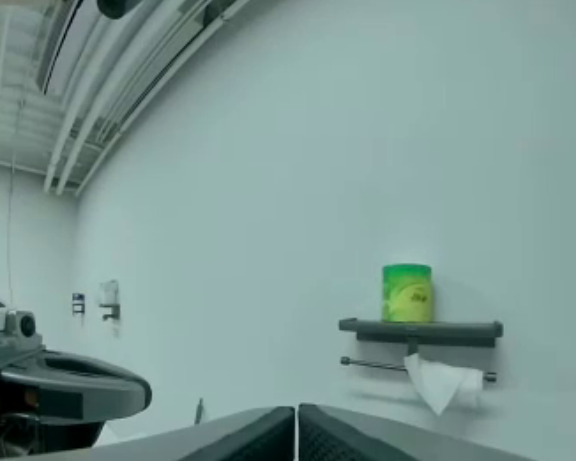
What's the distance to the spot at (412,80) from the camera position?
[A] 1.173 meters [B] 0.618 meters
[B]
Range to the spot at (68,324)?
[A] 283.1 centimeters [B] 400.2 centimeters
[A]
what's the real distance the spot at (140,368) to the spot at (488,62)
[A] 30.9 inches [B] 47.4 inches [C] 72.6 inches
[C]
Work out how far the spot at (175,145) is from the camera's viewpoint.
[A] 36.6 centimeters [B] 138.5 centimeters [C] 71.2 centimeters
[B]
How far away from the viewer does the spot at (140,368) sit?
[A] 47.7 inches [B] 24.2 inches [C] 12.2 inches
[A]
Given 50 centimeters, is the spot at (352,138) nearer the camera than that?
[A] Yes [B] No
[B]
